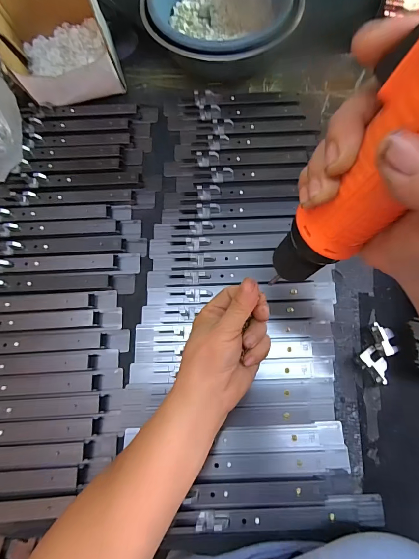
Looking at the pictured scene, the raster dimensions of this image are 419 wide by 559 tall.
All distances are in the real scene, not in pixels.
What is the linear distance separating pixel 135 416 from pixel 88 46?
51.6 centimetres

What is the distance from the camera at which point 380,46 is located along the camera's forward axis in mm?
110

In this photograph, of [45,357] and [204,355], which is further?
[45,357]

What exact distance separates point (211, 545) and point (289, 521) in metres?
0.080

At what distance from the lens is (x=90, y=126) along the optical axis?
0.460 meters

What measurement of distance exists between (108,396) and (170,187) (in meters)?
0.267

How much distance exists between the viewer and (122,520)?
0.227 meters

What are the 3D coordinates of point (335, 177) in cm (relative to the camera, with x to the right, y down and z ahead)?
(5.8, -4.6, 14.2)

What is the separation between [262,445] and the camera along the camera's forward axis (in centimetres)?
30.3

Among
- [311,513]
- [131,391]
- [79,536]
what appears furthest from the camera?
[131,391]

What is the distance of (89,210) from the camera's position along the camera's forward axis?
419 millimetres

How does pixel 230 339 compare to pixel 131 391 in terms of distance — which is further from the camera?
pixel 131 391

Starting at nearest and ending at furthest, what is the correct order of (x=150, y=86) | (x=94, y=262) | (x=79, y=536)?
(x=79, y=536)
(x=94, y=262)
(x=150, y=86)

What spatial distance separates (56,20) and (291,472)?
665mm

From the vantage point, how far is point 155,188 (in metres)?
0.434

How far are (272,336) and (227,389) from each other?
98mm

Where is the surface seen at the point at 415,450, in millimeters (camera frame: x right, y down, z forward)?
(207, 171, 302)

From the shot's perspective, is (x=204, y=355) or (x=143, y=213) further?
(x=143, y=213)

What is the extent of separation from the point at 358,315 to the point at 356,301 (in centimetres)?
1.6

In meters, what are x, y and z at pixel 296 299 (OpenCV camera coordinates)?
(0.099, 0.023, 0.354)

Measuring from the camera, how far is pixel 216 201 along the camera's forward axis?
0.402 m

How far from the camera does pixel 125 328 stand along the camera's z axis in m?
0.371

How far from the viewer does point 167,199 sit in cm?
42.7
